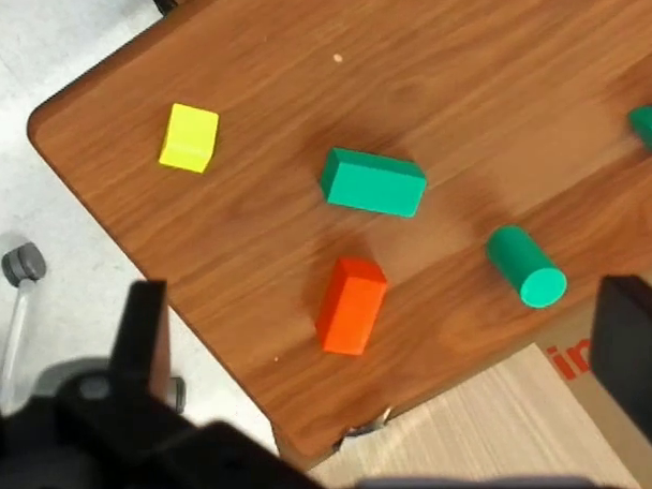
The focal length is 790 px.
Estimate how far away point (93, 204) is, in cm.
52.5
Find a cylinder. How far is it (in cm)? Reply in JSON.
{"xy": [517, 255], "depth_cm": 54.0}
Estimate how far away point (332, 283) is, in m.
0.561
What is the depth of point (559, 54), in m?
0.516
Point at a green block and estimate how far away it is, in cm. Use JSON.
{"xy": [369, 182], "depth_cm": 50.7}
